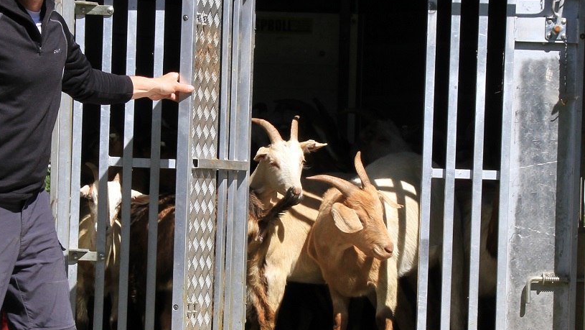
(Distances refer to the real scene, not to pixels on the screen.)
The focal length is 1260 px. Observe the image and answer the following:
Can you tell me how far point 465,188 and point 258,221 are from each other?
4.22ft

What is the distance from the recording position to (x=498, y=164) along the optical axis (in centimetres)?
708

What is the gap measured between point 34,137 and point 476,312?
234 centimetres

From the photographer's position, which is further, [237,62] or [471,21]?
[471,21]

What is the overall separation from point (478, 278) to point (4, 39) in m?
2.71

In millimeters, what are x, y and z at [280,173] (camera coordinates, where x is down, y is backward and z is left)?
(41, -6220, 60)

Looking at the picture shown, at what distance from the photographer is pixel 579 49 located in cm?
572

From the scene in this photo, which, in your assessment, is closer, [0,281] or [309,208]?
[0,281]

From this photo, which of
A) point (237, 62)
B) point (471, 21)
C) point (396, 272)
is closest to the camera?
point (237, 62)

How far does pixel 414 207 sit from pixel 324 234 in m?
0.63

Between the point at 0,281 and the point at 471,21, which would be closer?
the point at 0,281

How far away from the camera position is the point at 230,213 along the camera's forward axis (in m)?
5.59

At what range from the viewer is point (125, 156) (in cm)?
578

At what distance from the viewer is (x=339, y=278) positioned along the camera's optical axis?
658cm

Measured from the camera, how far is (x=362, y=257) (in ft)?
21.1

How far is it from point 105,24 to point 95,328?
1.38 metres

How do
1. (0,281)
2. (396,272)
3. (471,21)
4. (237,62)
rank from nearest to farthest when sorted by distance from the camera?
(0,281)
(237,62)
(396,272)
(471,21)

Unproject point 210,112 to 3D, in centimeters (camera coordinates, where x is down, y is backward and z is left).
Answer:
(-23, -541, 35)

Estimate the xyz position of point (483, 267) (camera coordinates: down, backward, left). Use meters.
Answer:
(0.55, -6.78, -1.02)

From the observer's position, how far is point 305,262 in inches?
263

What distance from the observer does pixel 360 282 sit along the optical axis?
658cm

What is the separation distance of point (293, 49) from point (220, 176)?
4.45m

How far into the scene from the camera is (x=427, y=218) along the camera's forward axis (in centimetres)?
599
